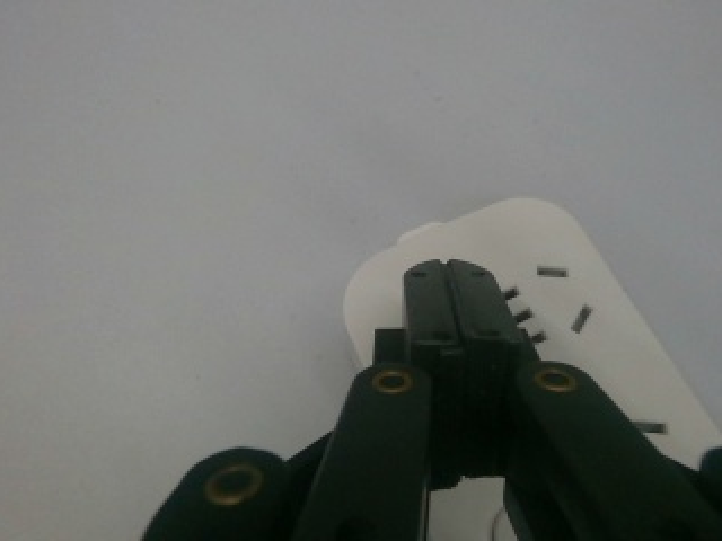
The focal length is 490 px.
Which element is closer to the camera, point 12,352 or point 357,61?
point 12,352

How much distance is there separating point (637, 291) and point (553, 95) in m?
0.080

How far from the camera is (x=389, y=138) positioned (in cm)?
17.6

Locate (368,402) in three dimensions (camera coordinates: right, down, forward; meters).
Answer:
(0.001, 0.018, 0.067)

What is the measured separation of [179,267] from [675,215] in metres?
0.166

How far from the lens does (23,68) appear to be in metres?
0.195

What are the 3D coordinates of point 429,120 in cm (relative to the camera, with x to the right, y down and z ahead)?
(2.5, -5.5, 17.9)

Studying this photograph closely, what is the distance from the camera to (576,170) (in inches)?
6.61

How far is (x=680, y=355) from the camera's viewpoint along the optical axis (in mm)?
142

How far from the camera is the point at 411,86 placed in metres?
0.185

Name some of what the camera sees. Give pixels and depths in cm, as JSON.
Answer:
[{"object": "power strip", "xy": [578, 339], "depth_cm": 11.3}]

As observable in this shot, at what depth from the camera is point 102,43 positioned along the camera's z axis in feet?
0.652

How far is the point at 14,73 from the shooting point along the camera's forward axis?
194 mm

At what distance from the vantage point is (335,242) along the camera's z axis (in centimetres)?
16.1

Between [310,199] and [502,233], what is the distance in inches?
2.77

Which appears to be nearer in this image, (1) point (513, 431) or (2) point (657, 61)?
(1) point (513, 431)

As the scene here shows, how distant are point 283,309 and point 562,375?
0.099 m

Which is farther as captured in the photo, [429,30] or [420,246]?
[429,30]
